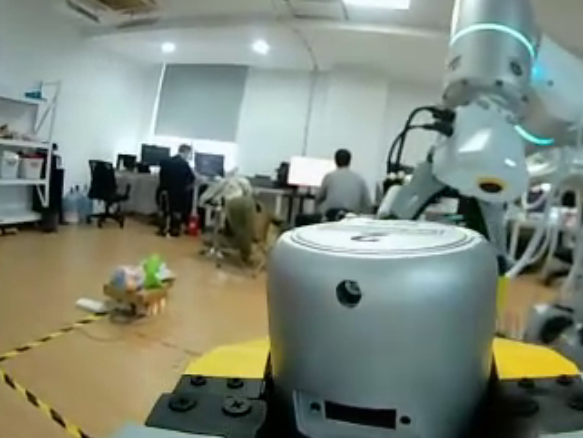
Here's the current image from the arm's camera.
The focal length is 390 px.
Input: Has pixel (342, 199) got more than 2 m of space between it and the camera?
Output: Yes.
Input: Has pixel (126, 33) got more than 5.5 m of space between it and the camera?
Output: No.
Input: Has pixel (104, 260) got more than 5.9 m of space between it and the camera?
Output: No.
Input: Has pixel (180, 335) got more than 1 m of space between it and the camera?
Output: Yes.
Input: Has pixel (309, 64) got more than 2 m of space between it and the camera?
Output: Yes.
Input: Has pixel (91, 366) got more than 2.5 m of space between it and the camera?
Output: No.
Input: camera to pixel (416, 29) distance pls
Output: 3.35 m.
Input: Between pixel (309, 64) and pixel (180, 335), what's the distance?
Output: 3.88 m.
